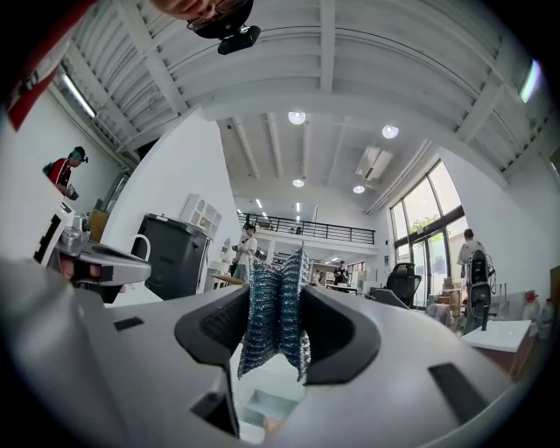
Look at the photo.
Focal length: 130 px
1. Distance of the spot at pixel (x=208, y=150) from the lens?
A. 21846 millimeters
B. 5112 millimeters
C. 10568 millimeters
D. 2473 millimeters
D
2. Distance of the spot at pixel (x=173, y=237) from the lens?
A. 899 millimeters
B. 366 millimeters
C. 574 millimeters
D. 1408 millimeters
A
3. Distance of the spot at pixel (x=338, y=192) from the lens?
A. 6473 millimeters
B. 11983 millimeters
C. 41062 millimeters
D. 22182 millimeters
A
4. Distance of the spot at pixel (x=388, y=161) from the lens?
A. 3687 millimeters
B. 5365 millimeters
A
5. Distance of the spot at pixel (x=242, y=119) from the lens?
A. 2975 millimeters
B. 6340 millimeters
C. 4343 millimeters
C
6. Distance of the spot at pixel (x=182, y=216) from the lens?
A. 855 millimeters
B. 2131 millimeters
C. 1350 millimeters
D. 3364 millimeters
B
